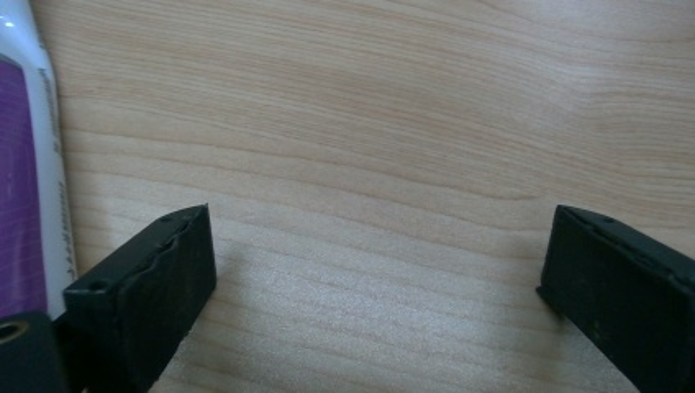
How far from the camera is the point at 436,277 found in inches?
3.95

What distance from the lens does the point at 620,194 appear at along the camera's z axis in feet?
0.36

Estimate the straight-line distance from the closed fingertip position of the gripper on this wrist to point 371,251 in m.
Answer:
0.01

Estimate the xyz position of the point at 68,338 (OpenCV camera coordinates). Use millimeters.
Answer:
(-42, 21, 53)

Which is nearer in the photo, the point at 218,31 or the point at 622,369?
the point at 622,369

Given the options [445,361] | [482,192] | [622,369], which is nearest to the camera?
[622,369]

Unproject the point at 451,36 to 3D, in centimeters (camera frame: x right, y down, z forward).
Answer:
(4.2, -6.4, 14.3)

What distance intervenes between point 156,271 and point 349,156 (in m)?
0.07

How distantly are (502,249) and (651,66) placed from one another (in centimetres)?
10.2

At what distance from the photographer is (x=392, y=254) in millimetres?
103

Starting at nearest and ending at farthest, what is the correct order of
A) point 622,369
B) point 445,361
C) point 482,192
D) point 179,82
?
1. point 622,369
2. point 445,361
3. point 482,192
4. point 179,82

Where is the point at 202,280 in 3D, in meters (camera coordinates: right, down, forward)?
(-0.032, 0.019, 0.079)

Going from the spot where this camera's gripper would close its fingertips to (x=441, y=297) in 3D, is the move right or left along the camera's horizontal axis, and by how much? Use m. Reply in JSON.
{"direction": "right", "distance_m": 0.017}

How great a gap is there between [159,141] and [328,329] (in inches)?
3.30

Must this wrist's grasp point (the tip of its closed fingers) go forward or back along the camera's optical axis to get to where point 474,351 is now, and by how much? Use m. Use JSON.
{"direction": "back", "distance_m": 0.020}

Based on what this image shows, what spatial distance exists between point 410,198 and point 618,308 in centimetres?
5.8

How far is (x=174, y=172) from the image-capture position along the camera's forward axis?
4.50 inches

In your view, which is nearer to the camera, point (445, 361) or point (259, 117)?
point (445, 361)

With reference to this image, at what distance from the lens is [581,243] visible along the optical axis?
0.242 ft

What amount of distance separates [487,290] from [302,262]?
0.172 ft

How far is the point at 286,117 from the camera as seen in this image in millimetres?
125

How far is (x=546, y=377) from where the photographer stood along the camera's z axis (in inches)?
3.51

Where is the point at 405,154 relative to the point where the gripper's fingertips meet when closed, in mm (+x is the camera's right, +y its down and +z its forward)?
(11, -20, 6)

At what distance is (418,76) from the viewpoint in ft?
0.44

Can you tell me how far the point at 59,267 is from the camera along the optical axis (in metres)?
0.09

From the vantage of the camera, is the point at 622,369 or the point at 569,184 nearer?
the point at 622,369

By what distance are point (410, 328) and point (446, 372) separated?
1.4cm
